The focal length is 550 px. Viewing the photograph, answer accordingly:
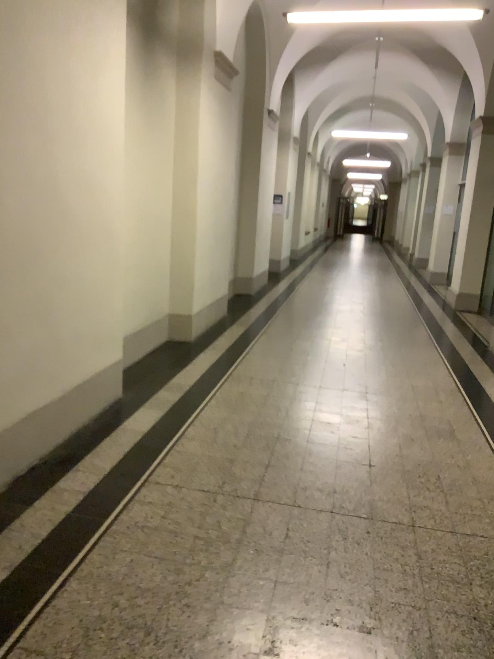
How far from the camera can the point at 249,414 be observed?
4.07 meters

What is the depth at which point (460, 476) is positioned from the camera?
3.28 m

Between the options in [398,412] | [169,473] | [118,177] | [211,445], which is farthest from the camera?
[398,412]

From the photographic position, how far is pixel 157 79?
481cm

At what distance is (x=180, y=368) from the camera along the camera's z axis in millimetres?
4988

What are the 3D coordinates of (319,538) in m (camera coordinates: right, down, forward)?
(0.34, 1.02, 2.59)

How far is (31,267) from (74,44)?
51.0 inches

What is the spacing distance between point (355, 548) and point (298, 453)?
0.99m

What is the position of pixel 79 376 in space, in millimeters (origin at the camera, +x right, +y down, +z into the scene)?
(-1073, 346, 3551)

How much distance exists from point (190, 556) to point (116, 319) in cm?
213

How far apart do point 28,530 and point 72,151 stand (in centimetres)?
204

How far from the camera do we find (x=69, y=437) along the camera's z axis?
3449mm

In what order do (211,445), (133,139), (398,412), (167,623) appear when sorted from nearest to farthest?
(167,623) → (211,445) → (398,412) → (133,139)

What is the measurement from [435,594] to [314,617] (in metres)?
0.55

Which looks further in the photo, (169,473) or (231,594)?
(169,473)

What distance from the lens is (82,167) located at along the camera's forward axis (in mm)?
3311

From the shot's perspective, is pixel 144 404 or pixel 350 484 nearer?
pixel 350 484

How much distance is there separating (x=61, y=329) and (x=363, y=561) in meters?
2.07

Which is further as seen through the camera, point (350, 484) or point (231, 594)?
point (350, 484)

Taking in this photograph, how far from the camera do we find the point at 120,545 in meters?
2.43

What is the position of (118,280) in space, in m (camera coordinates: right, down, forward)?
(-0.98, -0.32, 4.24)

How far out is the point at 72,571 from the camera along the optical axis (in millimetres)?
2242

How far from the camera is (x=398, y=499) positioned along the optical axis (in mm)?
2988
